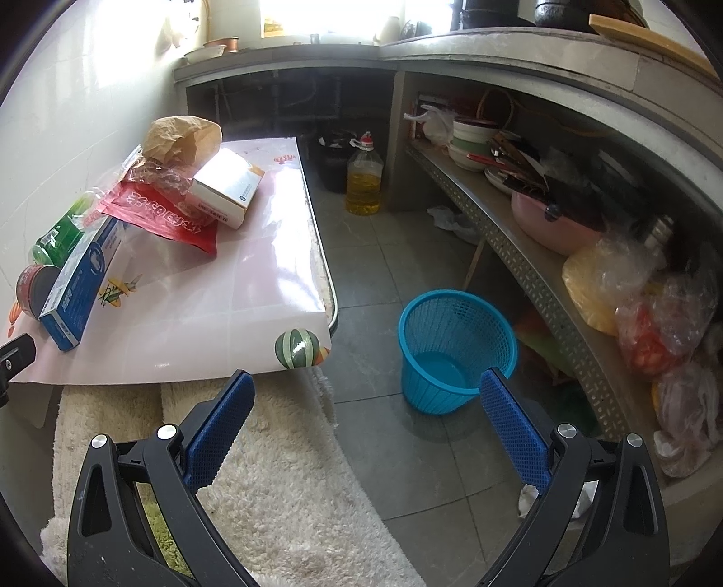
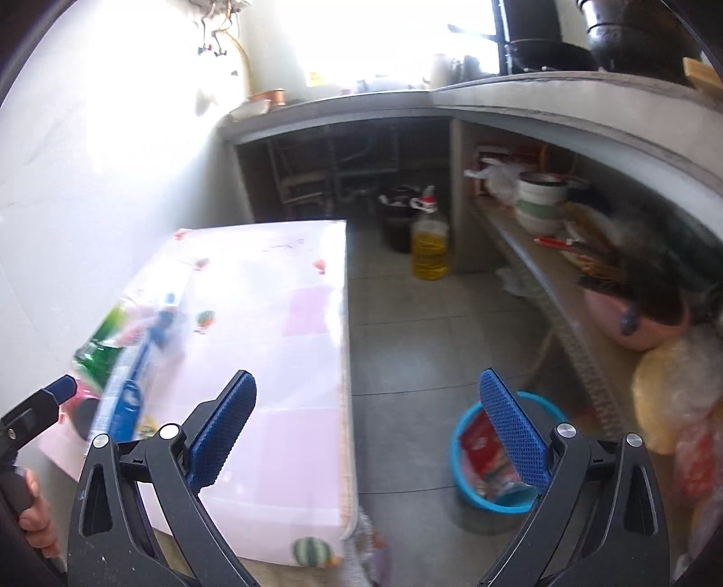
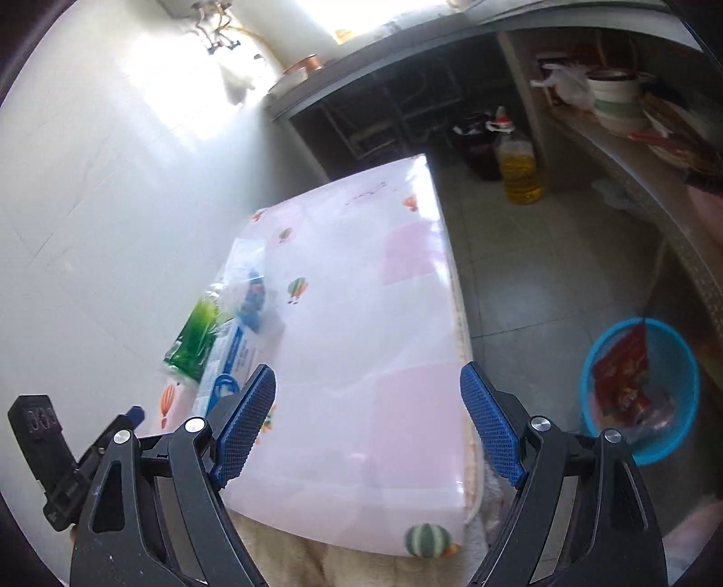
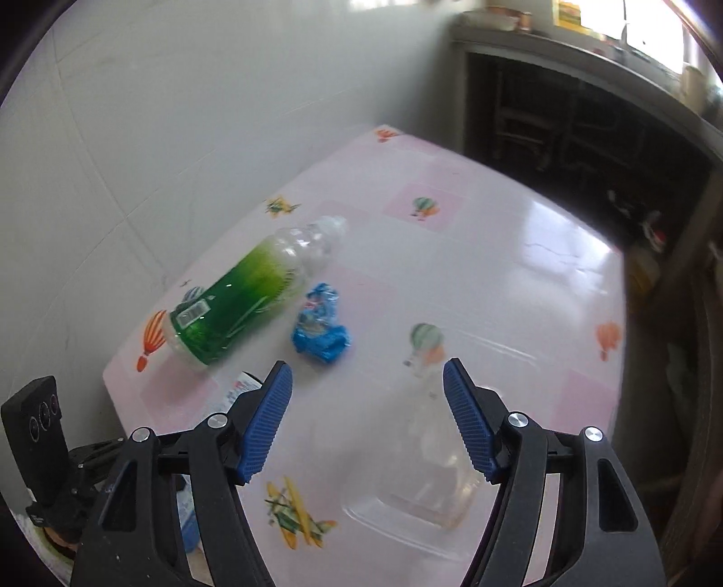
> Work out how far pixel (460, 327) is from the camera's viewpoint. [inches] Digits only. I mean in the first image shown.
25.3
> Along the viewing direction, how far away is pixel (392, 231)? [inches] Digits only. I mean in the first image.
44.3
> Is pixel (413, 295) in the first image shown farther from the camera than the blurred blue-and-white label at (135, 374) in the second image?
yes
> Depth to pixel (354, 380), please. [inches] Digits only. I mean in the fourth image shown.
9.2
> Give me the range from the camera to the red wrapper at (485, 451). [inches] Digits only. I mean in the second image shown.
18.7
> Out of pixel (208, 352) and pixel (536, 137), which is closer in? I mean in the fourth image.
pixel (208, 352)
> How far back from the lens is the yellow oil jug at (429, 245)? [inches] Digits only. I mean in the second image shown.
42.9
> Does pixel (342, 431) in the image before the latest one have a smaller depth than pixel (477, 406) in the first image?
yes
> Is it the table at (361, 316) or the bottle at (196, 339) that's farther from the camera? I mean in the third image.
bottle
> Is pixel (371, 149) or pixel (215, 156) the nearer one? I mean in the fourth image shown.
pixel (215, 156)
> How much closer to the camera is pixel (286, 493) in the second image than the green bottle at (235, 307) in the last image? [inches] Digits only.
2.7
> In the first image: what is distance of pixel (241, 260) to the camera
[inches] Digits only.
9.4
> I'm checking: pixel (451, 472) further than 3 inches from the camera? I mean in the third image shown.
yes
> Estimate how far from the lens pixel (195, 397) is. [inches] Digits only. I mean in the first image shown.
6.2
